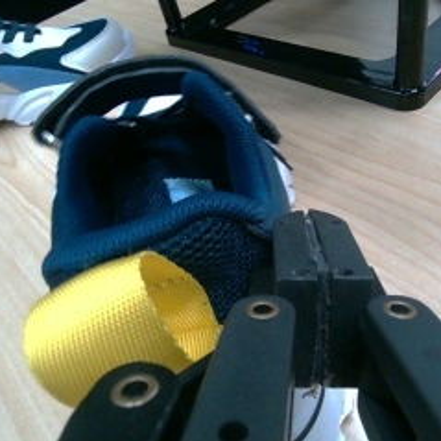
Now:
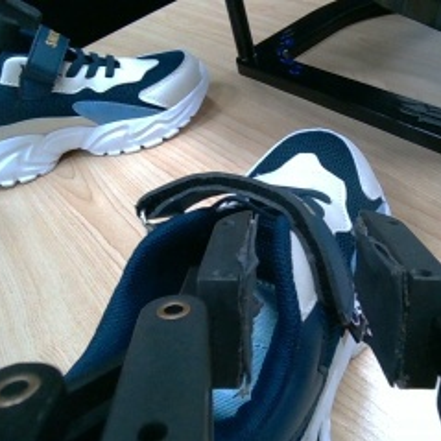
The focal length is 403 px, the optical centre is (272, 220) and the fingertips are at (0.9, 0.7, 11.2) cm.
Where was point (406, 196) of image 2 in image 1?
[317, 134]
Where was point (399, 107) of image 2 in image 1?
[312, 58]
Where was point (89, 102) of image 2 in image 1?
[8, 67]
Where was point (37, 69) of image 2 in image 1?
out of view
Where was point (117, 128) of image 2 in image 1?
[40, 94]
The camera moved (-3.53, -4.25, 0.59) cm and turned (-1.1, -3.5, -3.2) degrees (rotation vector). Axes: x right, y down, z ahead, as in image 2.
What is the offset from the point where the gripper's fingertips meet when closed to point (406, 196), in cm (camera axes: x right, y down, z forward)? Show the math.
Same point in image 1: (317, 134)
Lens distortion: small
Without the rotation = (317, 134) rotated by (1.1, 3.5, 3.2) degrees = (347, 128)
Shift in y = 128 - 196 = -68 px
Pixels from centre = 128 - 220 = -92 px
Depth = (focal length · move down - pixels from centre · move ahead) / shift = (403 · (-4.25) - (-92) · 0.59) / (-68) = (-1712.75 - (-54.28)) / (-68) = -1658.47 / (-68) = 24.4 cm
Right of the camera = (x - centre x) · depth / focal length = (406 - 272) · 24.4 / 403 = 8.1 cm
Down from the camera = (y - centre y) · depth / focal length = (196 - 220) · 24.4 / 403 = -1.5 cm
Offset = (right, down, depth) - fingertips = (8.1, -1.5, 24.4) - (0.9, 0.7, 11.2) = (7.2, -2.2, 13.2) cm
Between the fingers? no
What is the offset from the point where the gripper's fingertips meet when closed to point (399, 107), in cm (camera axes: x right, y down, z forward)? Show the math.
Same point in image 1: (312, 58)
Lens distortion: small
Without the rotation = (312, 58) rotated by (1.1, 3.5, 3.2) degrees = (347, 51)
Shift in y = 51 - 107 = -56 px
Pixels from centre = 51 - 220 = -169 px
Depth = (focal length · move down - pixels from centre · move ahead) / shift = (403 · (-4.25) - (-169) · 0.59) / (-56) = (-1712.75 - (-99.71)) / (-56) = -1613.04 / (-56) = 28.8 cm
Right of the camera = (x - centre x) · depth / focal length = (399 - 272) · 28.8 / 403 = 9.1 cm
Down from the camera = (y - centre y) · depth / focal length = (107 - 220) · 28.8 / 403 = -8.1 cm
Offset = (right, down, depth) - fingertips = (9.1, -8.1, 28.8) - (0.9, 0.7, 11.2) = (8.2, -8.8, 17.6) cm
Between the fingers? no
